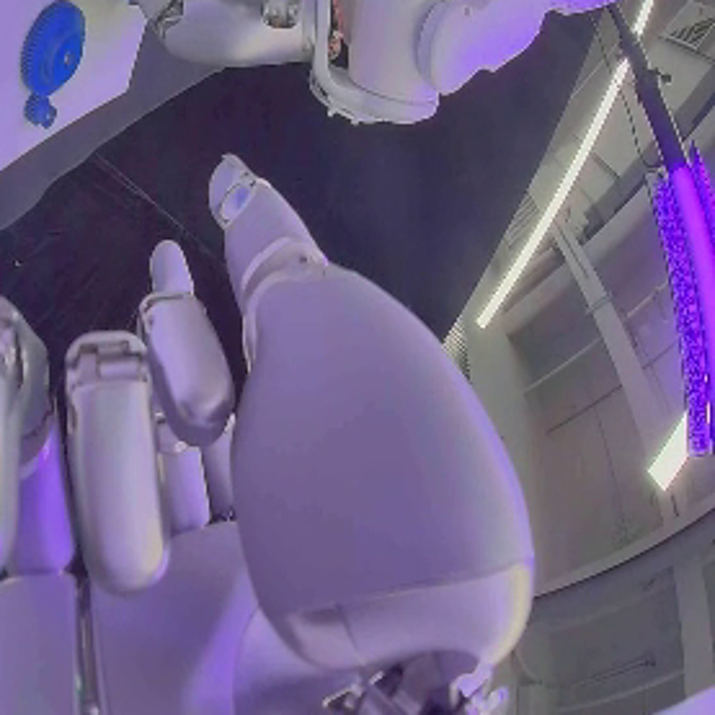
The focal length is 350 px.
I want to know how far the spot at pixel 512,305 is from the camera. 269.2 centimetres.
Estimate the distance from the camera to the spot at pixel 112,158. 57.3 centimetres.
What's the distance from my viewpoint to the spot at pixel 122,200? 60.5 centimetres.
